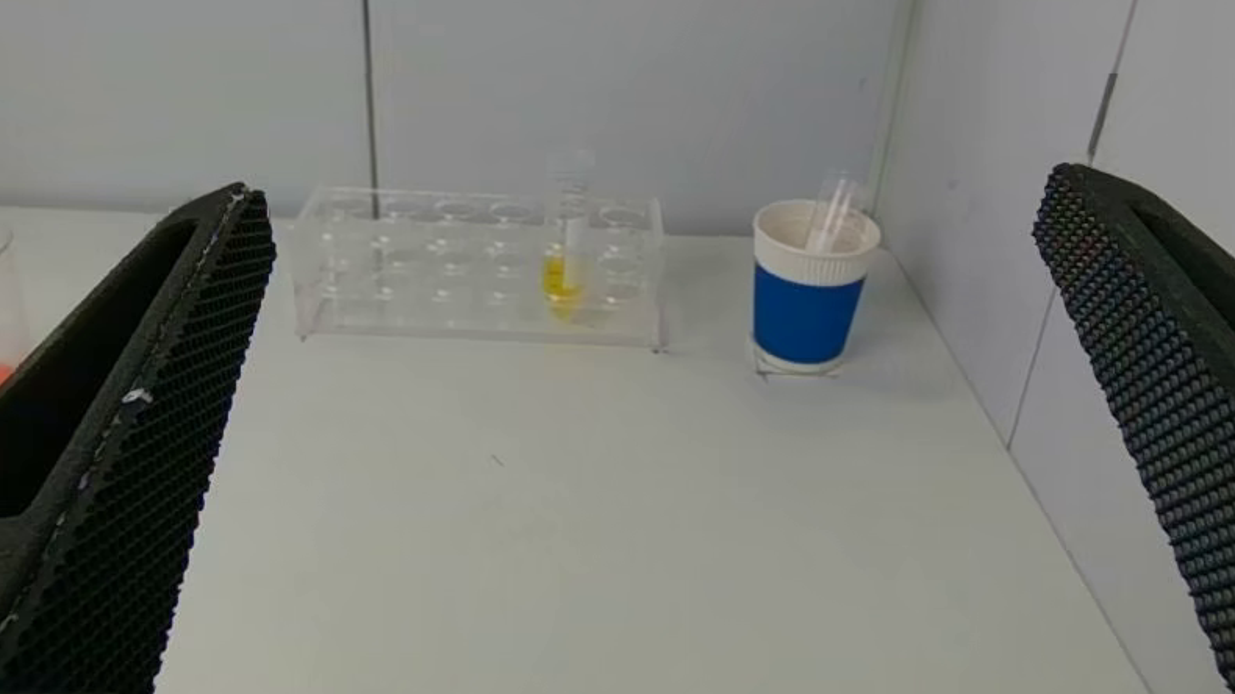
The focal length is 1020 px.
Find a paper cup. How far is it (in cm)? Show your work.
Location: (809, 280)
Opposite edges: (754, 286), (862, 288)
Apparent size = √((862 − 754)² + (288 − 286)²) = 108 px
True size ≈ 6.4 cm
Depth = focal length × true size ÷ apparent size = 1020 × 6.4 ÷ 108 = 60.4 cm
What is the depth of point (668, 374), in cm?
64.2
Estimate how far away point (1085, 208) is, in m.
0.116
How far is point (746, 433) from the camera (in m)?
0.592
